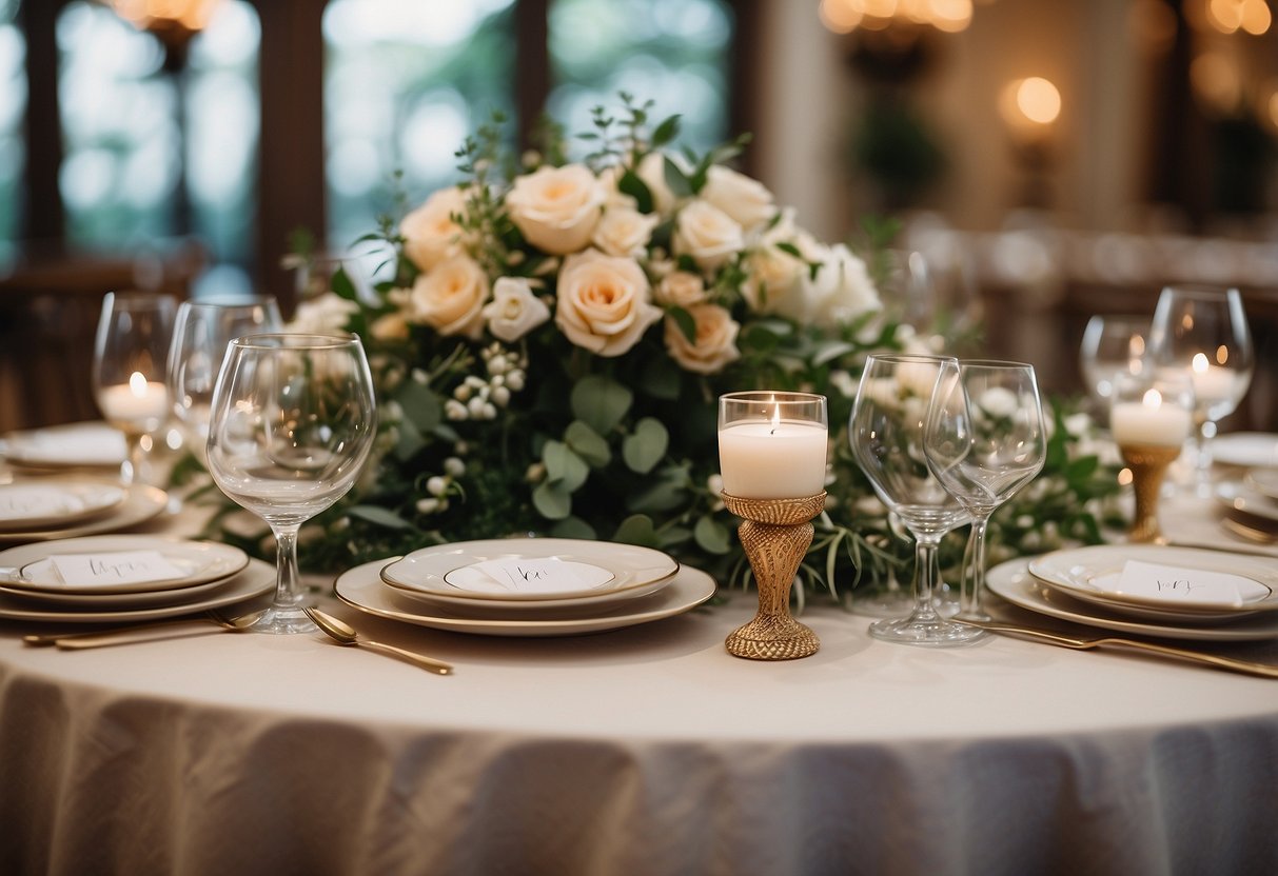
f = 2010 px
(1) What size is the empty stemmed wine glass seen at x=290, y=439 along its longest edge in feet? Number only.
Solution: 0.7
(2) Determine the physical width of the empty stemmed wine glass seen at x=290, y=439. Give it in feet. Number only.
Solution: 0.4
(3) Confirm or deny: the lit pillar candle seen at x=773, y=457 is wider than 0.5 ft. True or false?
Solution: False.
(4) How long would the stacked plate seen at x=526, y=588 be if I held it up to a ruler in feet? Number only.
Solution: 0.9
